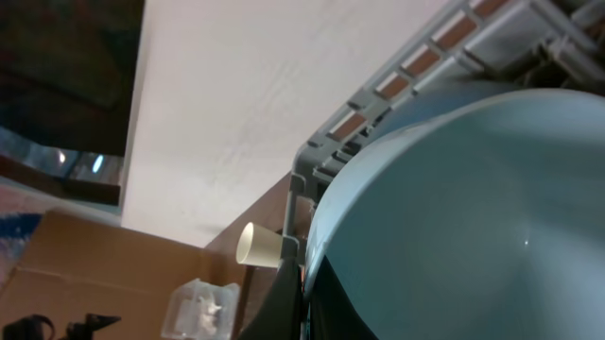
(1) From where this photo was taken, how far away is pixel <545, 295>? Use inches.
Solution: 5.1 in
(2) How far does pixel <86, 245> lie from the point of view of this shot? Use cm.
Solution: 117.7 cm
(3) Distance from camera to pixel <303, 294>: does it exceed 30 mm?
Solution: Yep
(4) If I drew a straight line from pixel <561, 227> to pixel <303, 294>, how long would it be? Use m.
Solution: 0.119 m
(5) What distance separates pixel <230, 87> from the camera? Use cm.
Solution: 54.3 cm
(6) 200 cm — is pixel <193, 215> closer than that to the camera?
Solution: Yep
